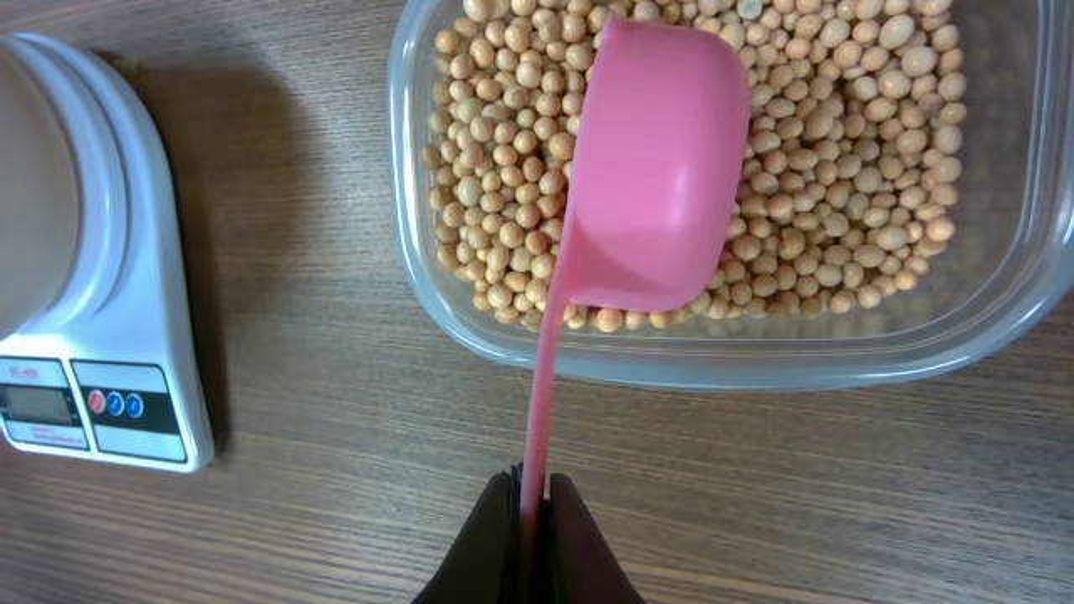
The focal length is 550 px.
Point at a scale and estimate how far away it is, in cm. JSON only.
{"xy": [103, 400], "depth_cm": 28.4}
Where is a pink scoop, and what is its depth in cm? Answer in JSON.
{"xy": [665, 114], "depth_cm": 11.6}
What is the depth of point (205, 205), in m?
0.268
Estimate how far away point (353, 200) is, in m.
0.242
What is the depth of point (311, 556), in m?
0.281
